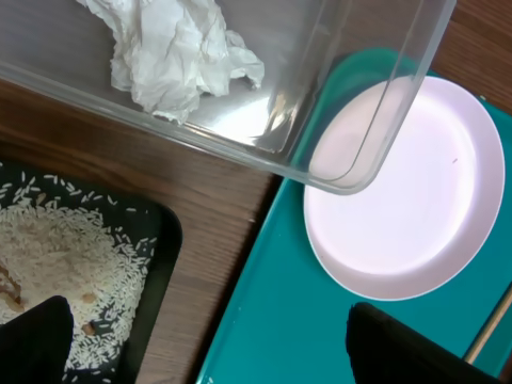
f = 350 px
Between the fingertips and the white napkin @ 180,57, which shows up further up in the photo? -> the white napkin @ 180,57
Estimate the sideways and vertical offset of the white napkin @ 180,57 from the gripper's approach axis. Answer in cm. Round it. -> 2 to the left and 5 up
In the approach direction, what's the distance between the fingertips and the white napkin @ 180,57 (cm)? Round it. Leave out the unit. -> 15
